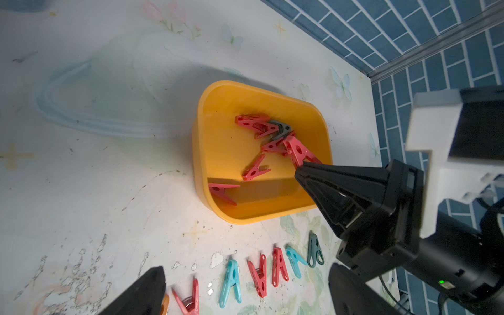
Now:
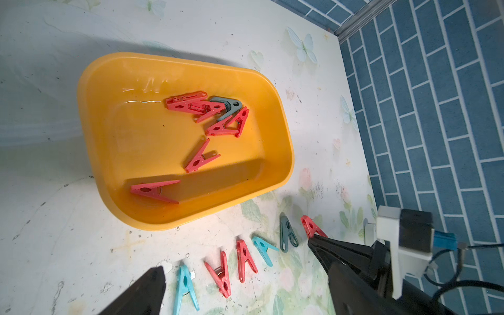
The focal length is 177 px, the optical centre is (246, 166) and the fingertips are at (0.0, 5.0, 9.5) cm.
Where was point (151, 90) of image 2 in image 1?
[228, 108]
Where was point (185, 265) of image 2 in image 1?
[234, 260]
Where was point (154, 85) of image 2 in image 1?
[231, 105]
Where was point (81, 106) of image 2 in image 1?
[199, 118]
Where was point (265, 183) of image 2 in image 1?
[302, 202]
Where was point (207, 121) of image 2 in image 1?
[264, 139]
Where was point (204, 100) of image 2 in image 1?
[264, 121]
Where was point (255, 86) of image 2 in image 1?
[307, 115]
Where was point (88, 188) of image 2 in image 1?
[174, 180]
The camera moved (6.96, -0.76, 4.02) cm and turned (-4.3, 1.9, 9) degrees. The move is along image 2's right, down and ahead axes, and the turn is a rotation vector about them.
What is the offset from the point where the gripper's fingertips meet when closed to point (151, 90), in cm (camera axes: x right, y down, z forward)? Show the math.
In image 1: (228, 108)
Lens distortion: small
Without the rotation = (228, 108) rotated by (4.3, -1.9, -9) degrees = (211, 97)
Parallax in x = 211 − 151 = 60 px
Pixels from centre = 211 − 246 = -35 px
Depth = (focal length × move right − pixels from centre × move ahead) ÷ parallax = (177 × 6.96 − (-35) × 4.02) ÷ 60 = (1231.92 − (-140.7)) ÷ 60 = 1372.62 ÷ 60 = 22.9 cm
Right of the camera ≈ -12.4 cm
Down from the camera ≈ -9.2 cm
From the fingertips = (right, down, depth) − fingertips = (-12.4, -9.2, 22.9) − (0.0, 5.0, 9.5) = (-12.4, -14.2, 13.4) cm
Would closing now pinch that exact spot? no
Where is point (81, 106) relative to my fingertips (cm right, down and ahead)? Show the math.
In image 1: (199, 118)
Lens distortion: small
Without the rotation = (199, 118) rotated by (4.3, -1.9, -9) degrees = (183, 112)
Parallax in x = 183 − 81 = 102 px
Pixels from centre = 183 − 246 = -63 px
Depth = (focal length × move right − pixels from centre × move ahead) ÷ parallax = (177 × 6.96 − (-63) × 4.02) ÷ 102 = (1231.92 − (-253.26)) ÷ 102 = 1485.18 ÷ 102 = 14.6 cm
Right of the camera ≈ -13.7 cm
Down from the camera ≈ -4.7 cm
From the fingertips = (right, down, depth) − fingertips = (-13.7, -4.7, 14.6) − (0.0, 5.0, 9.5) = (-13.7, -9.7, 5.1) cm
Would closing now pinch that exact spot? no
